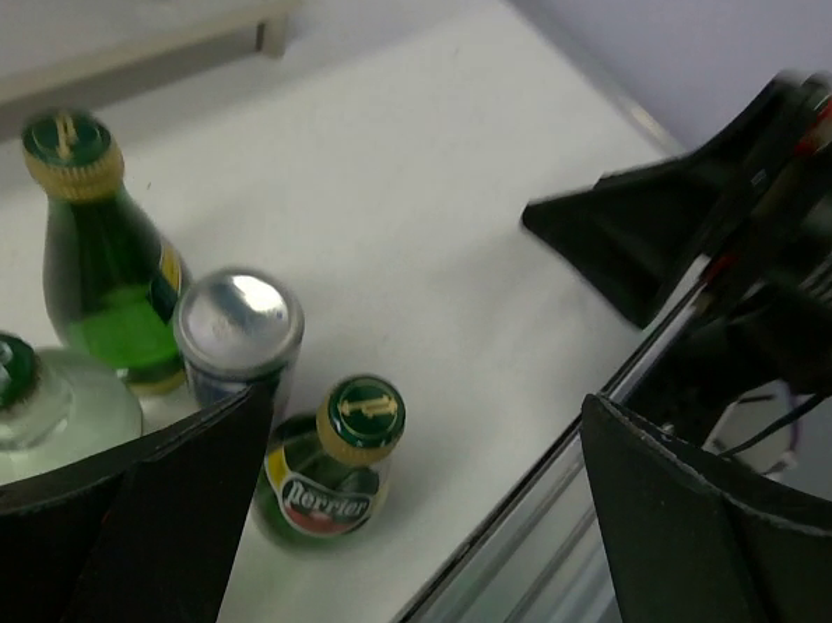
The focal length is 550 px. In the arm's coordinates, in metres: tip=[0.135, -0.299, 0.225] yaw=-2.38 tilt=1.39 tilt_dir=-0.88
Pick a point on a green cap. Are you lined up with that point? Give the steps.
Green cap: pixel (361, 412)
Spot straight below the gripper: (392, 437)
Gap right in the image ≈ -0.011 m
Gap up in the image ≈ 0.007 m
Image right, in the arm's axes = (cos(yaw), sin(yaw)) = (cos(-2.38), sin(-2.38)) = (-0.724, -0.690)
Image up, in the arm's axes = (-sin(yaw), cos(yaw)) = (0.690, -0.724)
Move = gap right × image right + gap up × image up = -0.011 × (-0.724, -0.690) + 0.007 × (0.690, -0.724) = (0.013, 0.003) m
Target = tip + move = (0.135, -0.299) + (0.013, 0.003) = (0.148, -0.296) m
Distance to move = √(0.013² + 0.003²) = 0.013 m
Lined up (within 0.02 m)? 0.013 < 0.02, so yes
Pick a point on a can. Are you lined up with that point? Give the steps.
Can: pixel (238, 317)
Spot straight below the gripper: (392, 437)
Gap right in the image ≈ -0.057 m
Gap up in the image ≈ 0.058 m
Image right, in the arm's axes = (cos(yaw), sin(yaw)) = (cos(-2.38), sin(-2.38)) = (-0.724, -0.690)
Image up, in the arm's axes = (-sin(yaw), cos(yaw)) = (0.690, -0.724)
Move = gap right × image right + gap up × image up = -0.057 × (-0.724, -0.690) + 0.058 × (0.690, -0.724) = (0.081, -0.003) m
Target = tip + move = (0.135, -0.299) + (0.081, -0.003) = (0.216, -0.302) m
Distance to move = √(0.081² + (-0.003)²) = 0.081 m
Lined up (within 0.02 m)? 0.081 ≥ 0.02, so no
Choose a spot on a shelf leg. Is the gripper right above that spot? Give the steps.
Shelf leg: pixel (271, 34)
Spot straight below the gripper: (392, 437)
Gap right in the image ≈ -0.088 m
Gap up in the image ≈ 0.382 m
Image right, in the arm's axes = (cos(yaw), sin(yaw)) = (cos(-2.38), sin(-2.38)) = (-0.724, -0.690)
Image up, in the arm's axes = (-sin(yaw), cos(yaw)) = (0.690, -0.724)
Move = gap right × image right + gap up × image up = -0.088 × (-0.724, -0.690) + 0.382 × (0.690, -0.724) = (0.327, -0.216) m
Target = tip + move = (0.135, -0.299) + (0.327, -0.216) = (0.462, -0.515) m
Distance to move = √(0.327² + (-0.216)²) = 0.392 m
Lined up (within 0.02 m)? 0.392 ≥ 0.02, so no
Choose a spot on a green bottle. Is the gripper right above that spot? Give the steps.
Green bottle: pixel (116, 278)
Spot straight below the gripper: (392, 437)
Gap right in the image ≈ -0.107 m
Gap up in the image ≈ 0.072 m
Image right, in the arm's axes = (cos(yaw), sin(yaw)) = (cos(-2.38), sin(-2.38)) = (-0.724, -0.690)
Image up, in the arm's axes = (-sin(yaw), cos(yaw)) = (0.690, -0.724)
Move = gap right × image right + gap up × image up = -0.107 × (-0.724, -0.690) + 0.072 × (0.690, -0.724) = (0.127, 0.022) m
Target = tip + move = (0.135, -0.299) + (0.127, 0.022) = (0.262, -0.277) m
Distance to move = √(0.127² + 0.022²) = 0.129 m
Lined up (within 0.02 m)? 0.129 ≥ 0.02, so no
